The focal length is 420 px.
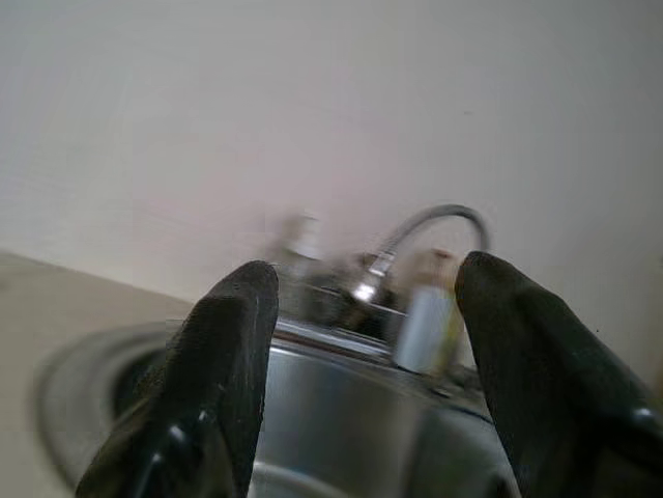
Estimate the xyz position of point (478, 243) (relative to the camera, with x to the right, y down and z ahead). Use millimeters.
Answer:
(246, -1, 704)

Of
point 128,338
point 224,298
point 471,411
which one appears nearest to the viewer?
point 224,298

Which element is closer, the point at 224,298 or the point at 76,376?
the point at 224,298

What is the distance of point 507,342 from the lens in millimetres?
75

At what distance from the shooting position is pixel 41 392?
0.870 ft

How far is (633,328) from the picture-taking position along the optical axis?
0.801 m

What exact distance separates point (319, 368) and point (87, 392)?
1.018 feet

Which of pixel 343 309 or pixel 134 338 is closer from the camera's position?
pixel 134 338

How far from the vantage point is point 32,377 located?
281mm

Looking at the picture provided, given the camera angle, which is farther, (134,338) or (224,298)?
(134,338)

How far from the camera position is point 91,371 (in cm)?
31.1

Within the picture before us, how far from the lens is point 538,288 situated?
3.11 inches

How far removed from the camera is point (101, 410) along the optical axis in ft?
0.872

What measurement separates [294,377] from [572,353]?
507mm

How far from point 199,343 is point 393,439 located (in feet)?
1.679

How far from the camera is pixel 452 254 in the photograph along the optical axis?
656 millimetres

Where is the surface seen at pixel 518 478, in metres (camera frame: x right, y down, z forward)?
(0.032, 0.040, 0.072)

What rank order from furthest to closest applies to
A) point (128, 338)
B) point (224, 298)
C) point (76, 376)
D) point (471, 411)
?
point (471, 411) → point (128, 338) → point (76, 376) → point (224, 298)

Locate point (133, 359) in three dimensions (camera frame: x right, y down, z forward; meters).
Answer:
(-0.176, 0.102, 0.371)

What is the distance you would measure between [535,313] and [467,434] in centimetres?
45.7

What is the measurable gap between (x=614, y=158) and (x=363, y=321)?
635 millimetres

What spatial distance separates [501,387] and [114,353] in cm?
36.3

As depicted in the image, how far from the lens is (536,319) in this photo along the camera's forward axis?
0.069 m
